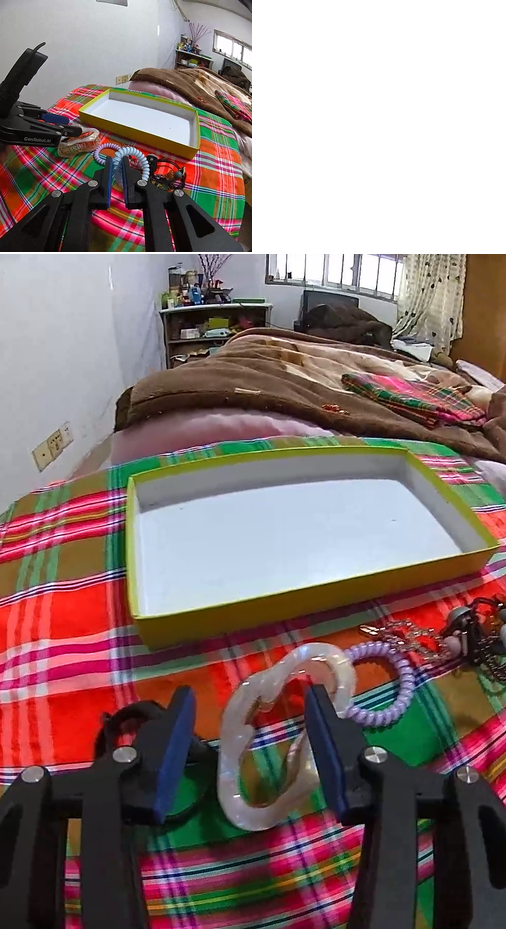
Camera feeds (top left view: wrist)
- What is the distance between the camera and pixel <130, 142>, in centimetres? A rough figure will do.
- 24cm
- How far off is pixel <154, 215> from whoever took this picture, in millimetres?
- 45mm
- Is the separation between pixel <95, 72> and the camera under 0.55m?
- no
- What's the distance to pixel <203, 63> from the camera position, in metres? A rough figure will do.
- 1.67m
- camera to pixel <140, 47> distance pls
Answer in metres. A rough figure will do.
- 1.24m
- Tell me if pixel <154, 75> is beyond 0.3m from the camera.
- yes
